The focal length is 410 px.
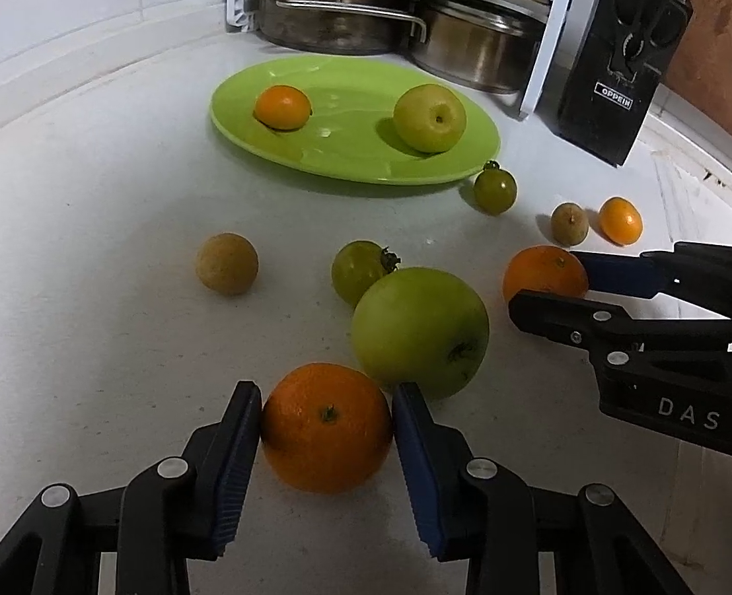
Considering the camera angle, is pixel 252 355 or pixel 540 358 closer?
pixel 252 355

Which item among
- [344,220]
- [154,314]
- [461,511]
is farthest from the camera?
[344,220]

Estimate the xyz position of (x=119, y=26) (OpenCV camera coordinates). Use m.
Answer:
(-0.268, -0.306, 0.318)

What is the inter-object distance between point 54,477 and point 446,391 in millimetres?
151

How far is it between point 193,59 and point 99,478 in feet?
1.414

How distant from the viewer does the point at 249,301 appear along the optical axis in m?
0.176

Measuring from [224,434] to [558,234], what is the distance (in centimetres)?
22.9

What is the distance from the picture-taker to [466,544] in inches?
2.56

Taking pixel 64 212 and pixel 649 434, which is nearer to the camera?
pixel 649 434

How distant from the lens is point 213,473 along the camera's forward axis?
0.243ft

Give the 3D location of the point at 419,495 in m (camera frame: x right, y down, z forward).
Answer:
(0.013, 0.045, 0.084)

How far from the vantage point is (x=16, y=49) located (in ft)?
0.743

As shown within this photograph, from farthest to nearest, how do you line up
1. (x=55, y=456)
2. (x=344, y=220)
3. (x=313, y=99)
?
1. (x=313, y=99)
2. (x=344, y=220)
3. (x=55, y=456)

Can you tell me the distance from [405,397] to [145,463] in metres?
0.096

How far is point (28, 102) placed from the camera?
0.865ft

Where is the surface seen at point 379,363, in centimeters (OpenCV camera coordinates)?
(0.5, 2.2, 13.4)

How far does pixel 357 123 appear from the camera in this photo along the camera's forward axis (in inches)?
11.39

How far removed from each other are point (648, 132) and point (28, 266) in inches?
27.05

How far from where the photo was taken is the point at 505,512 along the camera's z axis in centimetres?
6.5

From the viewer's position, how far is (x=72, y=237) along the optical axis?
18.2 cm

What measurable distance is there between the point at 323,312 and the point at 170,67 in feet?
1.177

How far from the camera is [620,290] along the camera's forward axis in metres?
0.175

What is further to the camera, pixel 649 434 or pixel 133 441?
pixel 649 434
